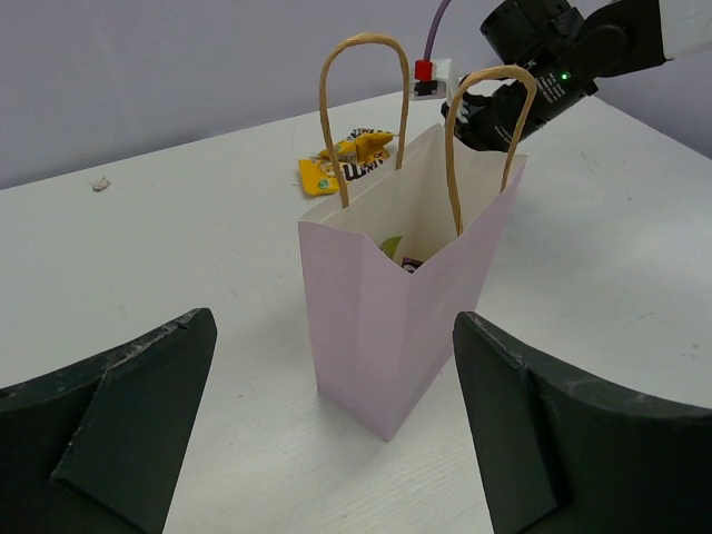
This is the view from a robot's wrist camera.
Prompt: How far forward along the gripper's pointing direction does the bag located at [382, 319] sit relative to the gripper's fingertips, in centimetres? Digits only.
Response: 6.3

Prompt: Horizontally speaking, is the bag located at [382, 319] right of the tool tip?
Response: Yes

